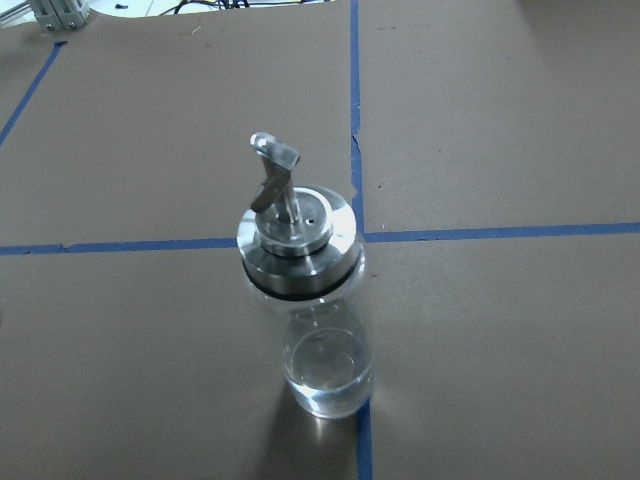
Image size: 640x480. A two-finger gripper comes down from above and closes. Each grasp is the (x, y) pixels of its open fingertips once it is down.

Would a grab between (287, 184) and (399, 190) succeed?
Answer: No

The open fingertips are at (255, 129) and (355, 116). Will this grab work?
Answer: No

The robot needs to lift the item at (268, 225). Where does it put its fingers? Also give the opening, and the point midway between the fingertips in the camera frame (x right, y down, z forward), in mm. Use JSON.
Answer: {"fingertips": [[221, 200], [334, 188]], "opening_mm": 46, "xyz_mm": [-18, -18, 187]}

